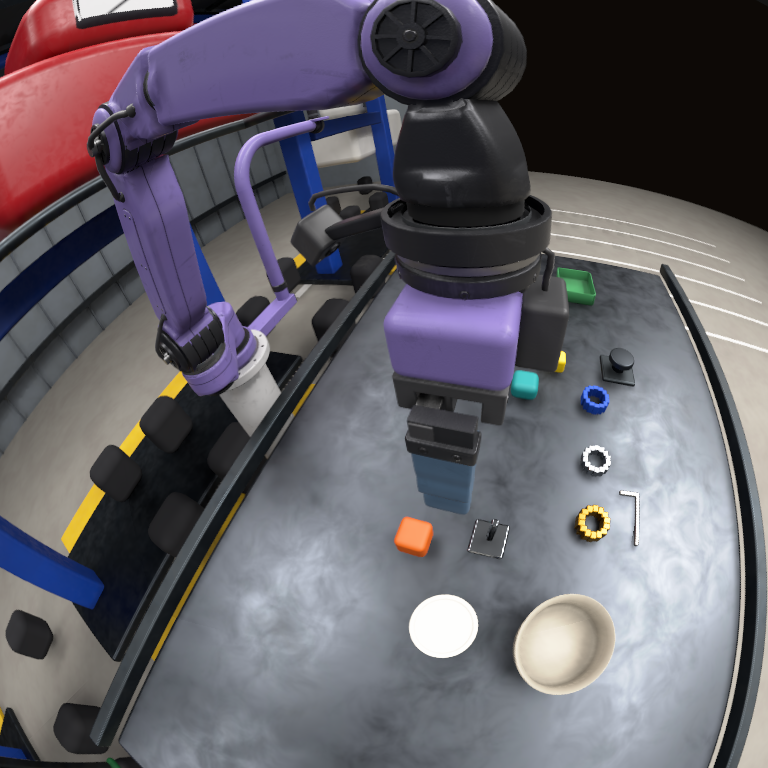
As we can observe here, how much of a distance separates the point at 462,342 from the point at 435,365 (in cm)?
1.7

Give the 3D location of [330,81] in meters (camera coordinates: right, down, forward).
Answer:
(-0.019, -0.110, 0.086)

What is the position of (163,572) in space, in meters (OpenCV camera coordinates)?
(-1.053, 0.900, 1.190)

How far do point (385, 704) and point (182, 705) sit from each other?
0.32 metres

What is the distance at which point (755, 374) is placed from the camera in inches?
52.33

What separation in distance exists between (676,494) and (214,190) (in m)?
6.42

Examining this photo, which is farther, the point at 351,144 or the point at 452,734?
the point at 351,144

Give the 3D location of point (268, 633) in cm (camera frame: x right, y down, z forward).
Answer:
(-16.4, 35.4, 36.6)

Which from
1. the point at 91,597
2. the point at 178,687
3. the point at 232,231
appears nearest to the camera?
the point at 178,687

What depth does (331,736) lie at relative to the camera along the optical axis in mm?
255

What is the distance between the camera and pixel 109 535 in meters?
1.31

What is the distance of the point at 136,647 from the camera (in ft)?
1.02

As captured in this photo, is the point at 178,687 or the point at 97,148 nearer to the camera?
the point at 97,148

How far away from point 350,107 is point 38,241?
4.04 metres

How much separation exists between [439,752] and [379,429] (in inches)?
20.59

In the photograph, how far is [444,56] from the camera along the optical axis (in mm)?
60

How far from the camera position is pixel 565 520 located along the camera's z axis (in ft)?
1.37

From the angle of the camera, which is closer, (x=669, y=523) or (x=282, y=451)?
(x=669, y=523)

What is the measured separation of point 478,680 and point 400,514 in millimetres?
269

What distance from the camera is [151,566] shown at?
1187 millimetres

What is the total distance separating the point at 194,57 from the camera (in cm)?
9.1

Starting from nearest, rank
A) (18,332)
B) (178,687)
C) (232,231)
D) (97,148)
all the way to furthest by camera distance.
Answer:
(97,148), (178,687), (18,332), (232,231)

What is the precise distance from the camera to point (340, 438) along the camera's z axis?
1.944 feet
